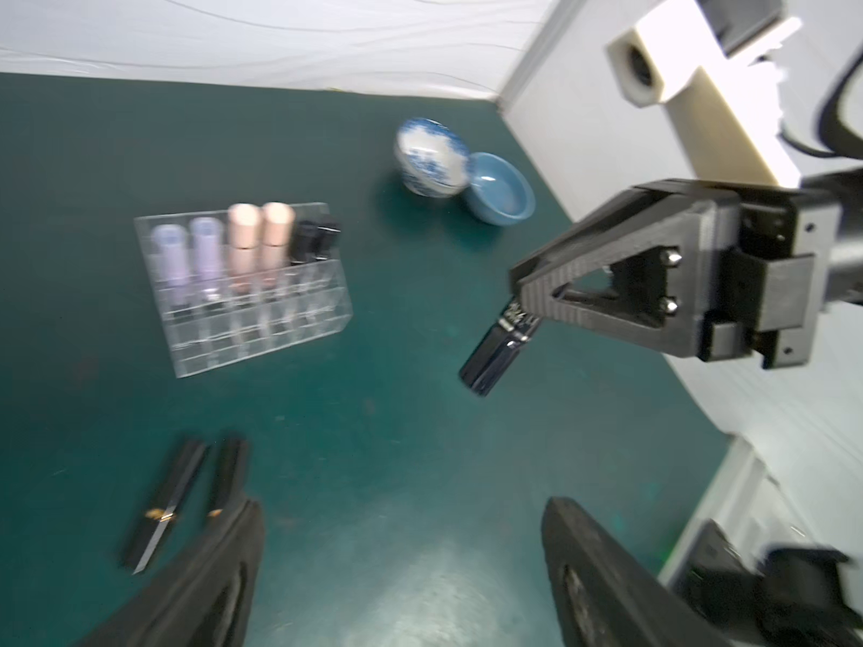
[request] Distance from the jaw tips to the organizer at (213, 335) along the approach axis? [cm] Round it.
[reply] 21 centimeters
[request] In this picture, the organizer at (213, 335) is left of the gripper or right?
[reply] Left
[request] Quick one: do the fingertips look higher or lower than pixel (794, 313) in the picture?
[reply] Lower
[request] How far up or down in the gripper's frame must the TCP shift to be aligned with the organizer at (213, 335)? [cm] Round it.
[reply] Down by 7 centimeters
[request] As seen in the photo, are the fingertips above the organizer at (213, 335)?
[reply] No
